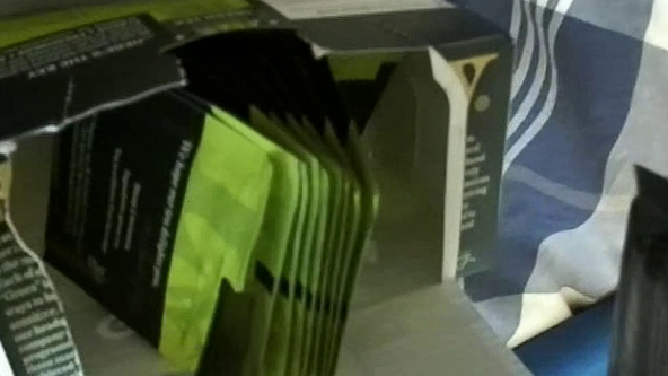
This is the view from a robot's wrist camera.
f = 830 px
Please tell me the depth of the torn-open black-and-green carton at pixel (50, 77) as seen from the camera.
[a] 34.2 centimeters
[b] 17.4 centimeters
b
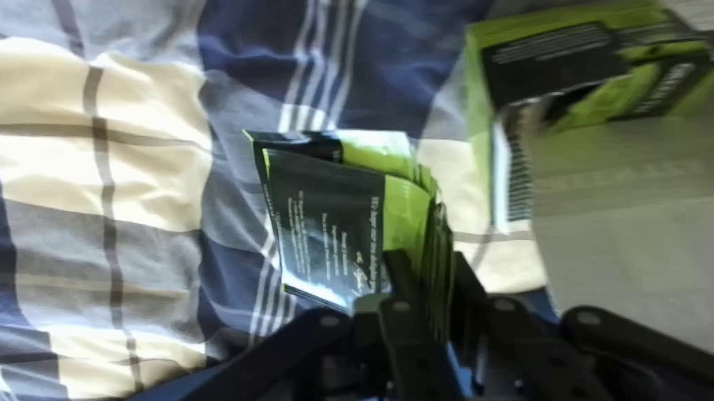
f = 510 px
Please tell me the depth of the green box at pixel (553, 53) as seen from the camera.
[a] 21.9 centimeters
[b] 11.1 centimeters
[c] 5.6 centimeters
a
